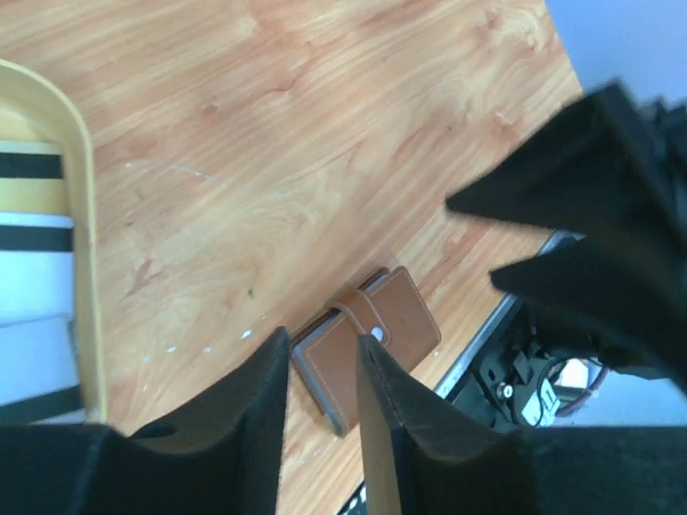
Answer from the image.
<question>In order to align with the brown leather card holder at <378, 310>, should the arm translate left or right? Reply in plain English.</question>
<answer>Right.</answer>
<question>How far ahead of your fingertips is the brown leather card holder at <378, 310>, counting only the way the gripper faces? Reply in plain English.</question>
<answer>Estimated 11.6 centimeters.</answer>
